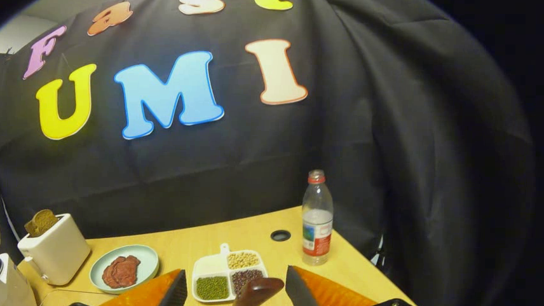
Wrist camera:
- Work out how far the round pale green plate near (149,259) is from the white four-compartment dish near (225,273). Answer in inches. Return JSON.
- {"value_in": 8.3}
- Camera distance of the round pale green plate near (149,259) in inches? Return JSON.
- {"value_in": 14.3}
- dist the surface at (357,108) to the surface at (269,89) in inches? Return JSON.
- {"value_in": 12.5}
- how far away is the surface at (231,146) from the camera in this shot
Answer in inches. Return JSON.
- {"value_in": 25.6}
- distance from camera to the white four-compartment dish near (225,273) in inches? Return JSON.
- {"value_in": 13.1}
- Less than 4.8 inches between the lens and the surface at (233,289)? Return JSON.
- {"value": false}
